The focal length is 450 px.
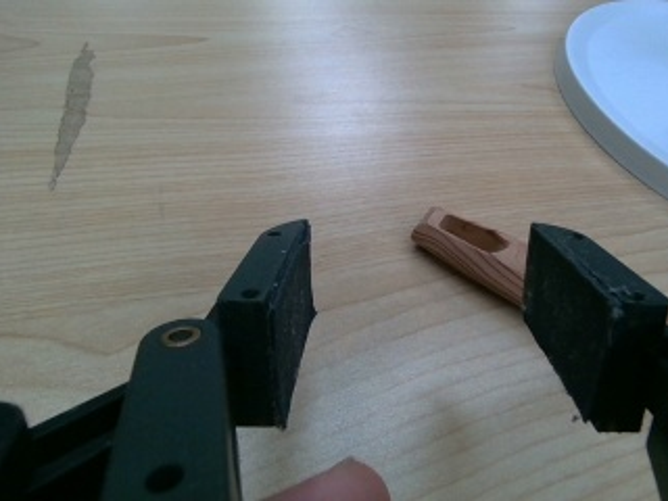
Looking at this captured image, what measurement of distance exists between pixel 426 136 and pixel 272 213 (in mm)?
78

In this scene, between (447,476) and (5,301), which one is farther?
(5,301)

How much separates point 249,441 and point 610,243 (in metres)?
0.14

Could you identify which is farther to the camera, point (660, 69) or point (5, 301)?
point (660, 69)

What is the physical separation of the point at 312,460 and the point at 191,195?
0.10 metres

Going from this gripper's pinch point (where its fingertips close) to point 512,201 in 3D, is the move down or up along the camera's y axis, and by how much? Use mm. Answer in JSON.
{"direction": "up", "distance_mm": 21}

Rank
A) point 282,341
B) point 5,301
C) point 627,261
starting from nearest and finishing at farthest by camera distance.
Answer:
point 282,341 < point 5,301 < point 627,261

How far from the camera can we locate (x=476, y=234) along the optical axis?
0.475 ft

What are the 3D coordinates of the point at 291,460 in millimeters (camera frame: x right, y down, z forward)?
(-10, 52, 113)

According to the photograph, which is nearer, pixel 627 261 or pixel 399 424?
pixel 399 424

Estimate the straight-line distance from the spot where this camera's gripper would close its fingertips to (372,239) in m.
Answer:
0.05

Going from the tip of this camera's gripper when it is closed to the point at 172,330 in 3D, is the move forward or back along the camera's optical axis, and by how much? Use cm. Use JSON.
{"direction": "back", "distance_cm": 3.8}

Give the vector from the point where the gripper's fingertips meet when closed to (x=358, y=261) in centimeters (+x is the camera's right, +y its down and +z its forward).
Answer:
(-1.1, 0.2, 4.1)

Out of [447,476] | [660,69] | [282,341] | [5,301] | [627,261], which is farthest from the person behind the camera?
[660,69]

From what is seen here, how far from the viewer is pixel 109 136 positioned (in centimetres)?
18.1

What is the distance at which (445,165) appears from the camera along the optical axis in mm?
183

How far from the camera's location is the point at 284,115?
0.642ft

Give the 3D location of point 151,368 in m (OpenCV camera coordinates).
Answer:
(-0.025, 0.016, 0.065)

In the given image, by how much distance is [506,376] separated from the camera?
12.8cm

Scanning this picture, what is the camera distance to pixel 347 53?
0.751ft

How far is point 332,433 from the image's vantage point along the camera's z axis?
0.12m

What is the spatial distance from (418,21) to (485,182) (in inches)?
5.09

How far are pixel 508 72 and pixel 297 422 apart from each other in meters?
0.20

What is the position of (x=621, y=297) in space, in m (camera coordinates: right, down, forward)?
(0.045, 0.007, 0.068)

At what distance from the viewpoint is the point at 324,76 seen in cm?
21.5

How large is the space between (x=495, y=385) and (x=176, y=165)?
0.13 m

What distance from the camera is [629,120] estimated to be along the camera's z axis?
19.5 centimetres
